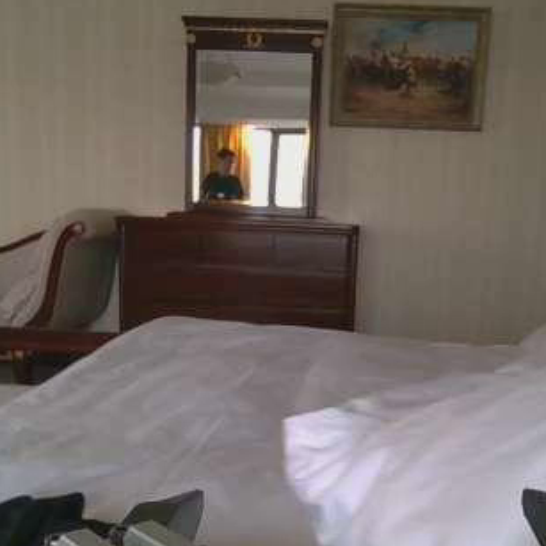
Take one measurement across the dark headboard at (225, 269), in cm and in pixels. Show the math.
Physical size ≈ 111.8 cm
Opposite edges: (119, 269), (354, 270)
Apparent size = √((354 - 119)² + (270 - 269)²) = 235 px
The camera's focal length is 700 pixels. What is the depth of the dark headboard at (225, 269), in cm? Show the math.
Distance from the camera = focal length × physical size / apparent size = 700 × 111.8 / 235 = 333.0 cm
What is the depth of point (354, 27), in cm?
350.3
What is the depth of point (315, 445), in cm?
56.0
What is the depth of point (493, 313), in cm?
373.7
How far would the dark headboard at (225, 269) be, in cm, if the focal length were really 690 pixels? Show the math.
Distance from the camera = focal length × physical size / apparent size = 690 × 111.8 / 235 = 328.3 cm
